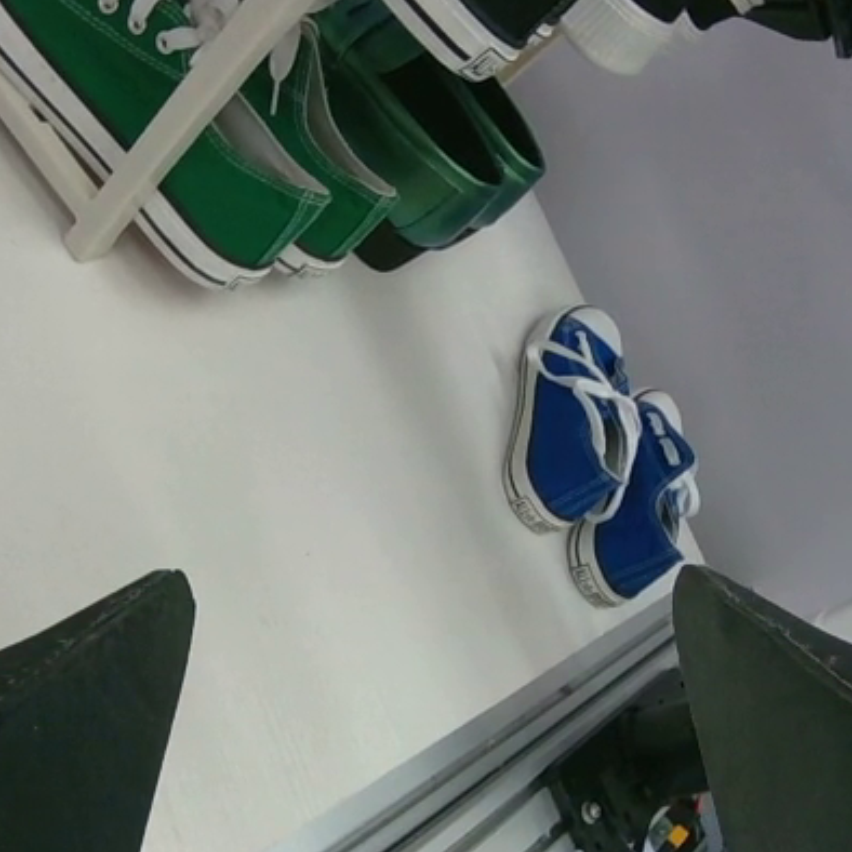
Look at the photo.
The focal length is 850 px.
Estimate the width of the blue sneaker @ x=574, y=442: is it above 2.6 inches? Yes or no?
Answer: yes
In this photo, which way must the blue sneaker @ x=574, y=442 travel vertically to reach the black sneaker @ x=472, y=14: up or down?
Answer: up
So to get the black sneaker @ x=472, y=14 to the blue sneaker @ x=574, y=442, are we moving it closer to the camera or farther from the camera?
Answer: farther
